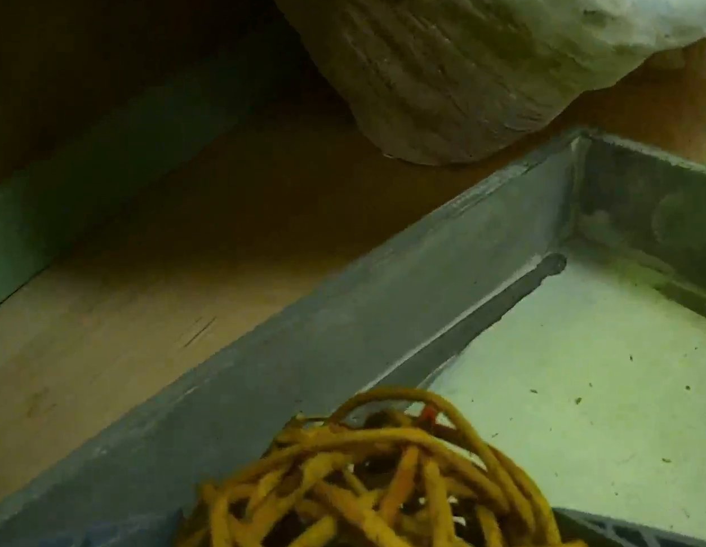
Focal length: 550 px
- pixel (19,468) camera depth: 20 centimetres
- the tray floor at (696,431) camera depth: 15 centimetres
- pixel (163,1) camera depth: 37 centimetres
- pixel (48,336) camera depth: 27 centimetres
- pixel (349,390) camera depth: 17 centimetres
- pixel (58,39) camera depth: 33 centimetres
